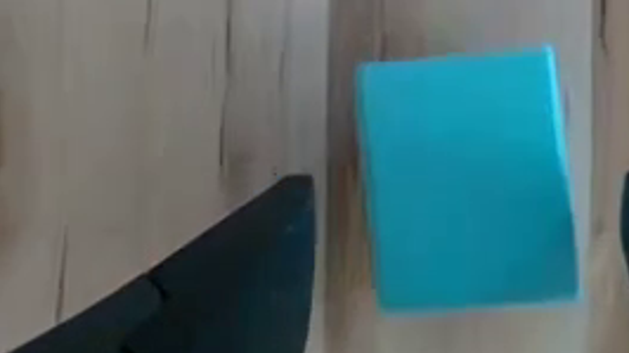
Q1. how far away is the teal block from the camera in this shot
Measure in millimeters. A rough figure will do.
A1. 114

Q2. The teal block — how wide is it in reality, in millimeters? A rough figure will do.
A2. 30

